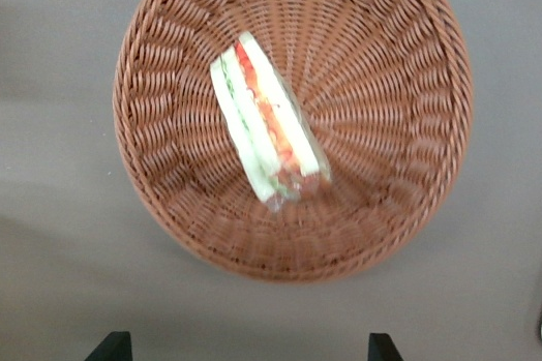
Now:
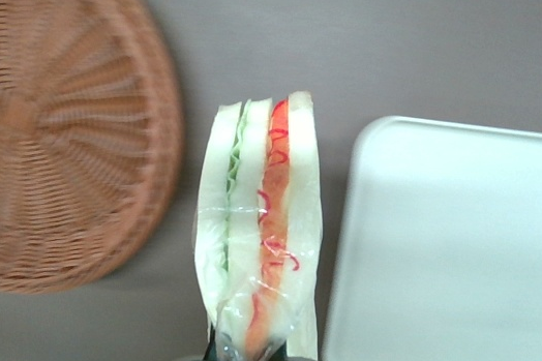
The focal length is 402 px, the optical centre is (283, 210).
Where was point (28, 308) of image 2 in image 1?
[257, 298]
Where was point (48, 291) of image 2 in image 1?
[318, 279]
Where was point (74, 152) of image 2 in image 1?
[332, 150]
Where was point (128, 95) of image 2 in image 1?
[392, 95]
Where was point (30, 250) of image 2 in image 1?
[285, 243]
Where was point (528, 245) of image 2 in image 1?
out of view
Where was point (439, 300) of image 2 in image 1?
out of view
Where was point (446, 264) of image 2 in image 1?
out of view
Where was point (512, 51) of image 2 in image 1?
out of view
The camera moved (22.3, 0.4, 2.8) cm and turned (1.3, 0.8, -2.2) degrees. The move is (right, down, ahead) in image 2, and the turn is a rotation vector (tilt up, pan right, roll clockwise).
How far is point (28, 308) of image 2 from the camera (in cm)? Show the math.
Match in image 1: (257, 298)
Lens distortion: small
Without the rotation = (257, 298) rotated by (-1.3, -0.8, 2.2) degrees = (248, 307)
Parallax in x = 248 - 28 = 220 px
Pixels from centre = 248 - 283 = -35 px
Depth = (focal length × move right - pixels from centre × move ahead) / parallax = (402 × 22.3 - (-35) × 2.8) / 220 = (8964.6 - (-98)) / 220 = 9062.6 / 220 = 41.2 cm
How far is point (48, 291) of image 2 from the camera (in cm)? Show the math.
Match in image 1: (318, 279)
Lens distortion: small
Without the rotation = (318, 279) rotated by (-1.3, -0.8, 2.2) degrees = (310, 290)
Parallax in x = 310 - 48 = 262 px
Pixels from centre = 310 - 283 = 27 px
Depth = (focal length × move right - pixels from centre × move ahead) / parallax = (402 × 22.3 - 27 × 2.8) / 262 = (8964.6 - 75.6) / 262 = 8889 / 262 = 33.9 cm
